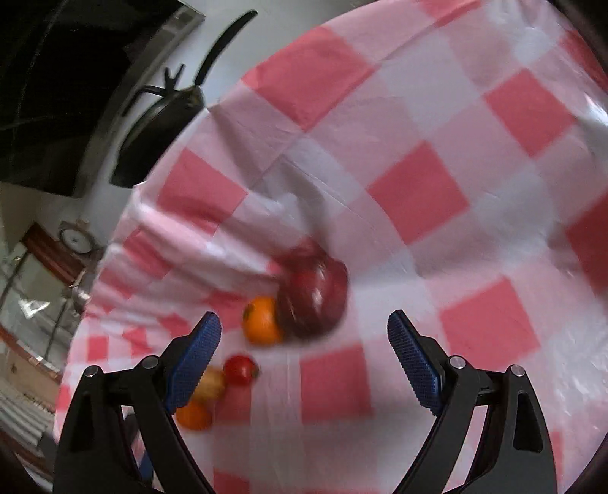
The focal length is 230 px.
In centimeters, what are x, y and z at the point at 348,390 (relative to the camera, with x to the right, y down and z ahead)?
(3.0, 9.5, 14.0)

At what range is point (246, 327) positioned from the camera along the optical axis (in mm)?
191

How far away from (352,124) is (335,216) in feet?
0.218

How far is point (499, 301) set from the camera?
0.108m

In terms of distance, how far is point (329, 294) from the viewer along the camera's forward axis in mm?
157

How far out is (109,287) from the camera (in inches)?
9.32

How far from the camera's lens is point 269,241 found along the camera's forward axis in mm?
184

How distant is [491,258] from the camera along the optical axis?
0.121 meters

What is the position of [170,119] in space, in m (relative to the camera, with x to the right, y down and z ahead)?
(-0.257, -0.254, 0.339)

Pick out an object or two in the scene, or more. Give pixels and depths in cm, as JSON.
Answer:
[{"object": "big dark red fruit", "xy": [312, 290], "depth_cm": 15.6}, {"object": "orange", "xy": [262, 319], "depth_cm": 18.4}]

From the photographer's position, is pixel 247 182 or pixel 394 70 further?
pixel 247 182

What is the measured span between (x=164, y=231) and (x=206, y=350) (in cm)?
11.3

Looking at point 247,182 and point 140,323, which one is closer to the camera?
point 247,182

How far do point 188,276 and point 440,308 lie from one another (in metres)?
0.220

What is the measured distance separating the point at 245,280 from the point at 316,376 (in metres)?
0.109

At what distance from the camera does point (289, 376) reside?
0.575 ft

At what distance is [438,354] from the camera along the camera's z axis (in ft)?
0.239
